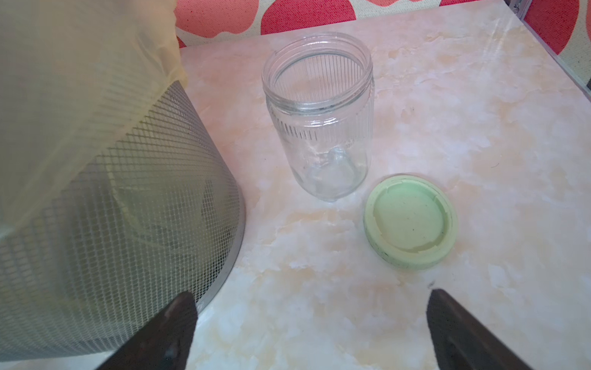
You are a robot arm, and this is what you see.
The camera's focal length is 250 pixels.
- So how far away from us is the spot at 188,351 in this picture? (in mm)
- Close to 99 mm.
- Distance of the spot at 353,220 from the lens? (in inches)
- The spot at 353,220 sits about 9.9 in away.
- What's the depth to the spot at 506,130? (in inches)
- I'd estimate 10.4 in.
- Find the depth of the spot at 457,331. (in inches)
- 3.1 in from the camera.
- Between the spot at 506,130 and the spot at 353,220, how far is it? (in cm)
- Approximately 19.5 cm.
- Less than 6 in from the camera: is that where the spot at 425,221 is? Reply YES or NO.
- NO
